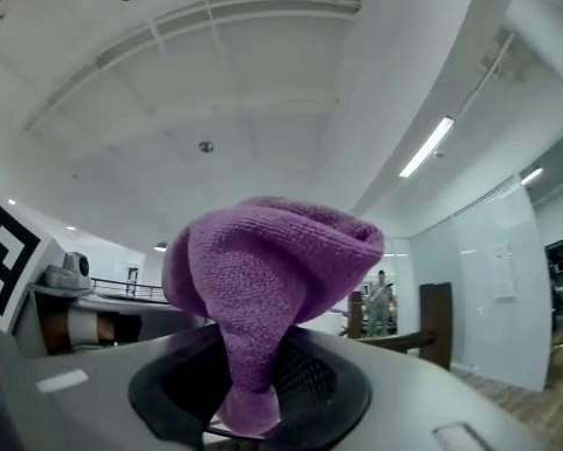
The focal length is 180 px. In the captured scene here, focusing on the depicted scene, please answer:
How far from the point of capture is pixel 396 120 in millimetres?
979

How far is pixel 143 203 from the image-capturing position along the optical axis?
4.377m

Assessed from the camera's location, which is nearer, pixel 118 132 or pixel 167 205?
pixel 118 132

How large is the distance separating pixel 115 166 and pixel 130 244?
9.112ft

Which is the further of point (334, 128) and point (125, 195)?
point (125, 195)

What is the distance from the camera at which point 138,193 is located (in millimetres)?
3894

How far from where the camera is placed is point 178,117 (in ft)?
7.286

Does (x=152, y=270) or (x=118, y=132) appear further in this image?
(x=152, y=270)

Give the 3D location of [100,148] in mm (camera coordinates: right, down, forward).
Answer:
(-3519, -1657, 2269)

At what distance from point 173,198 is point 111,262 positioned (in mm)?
4290

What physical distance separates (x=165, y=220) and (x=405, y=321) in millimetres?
7378

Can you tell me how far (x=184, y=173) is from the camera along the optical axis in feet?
11.349

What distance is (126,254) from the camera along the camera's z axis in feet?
16.639

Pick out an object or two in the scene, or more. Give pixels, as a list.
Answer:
- cloth (274, 271)

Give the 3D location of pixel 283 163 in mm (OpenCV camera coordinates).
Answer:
(62, -1217, 3387)

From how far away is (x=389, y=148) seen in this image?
110.8 centimetres

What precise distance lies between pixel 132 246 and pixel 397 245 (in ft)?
24.004

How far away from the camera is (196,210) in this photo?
194.33 inches
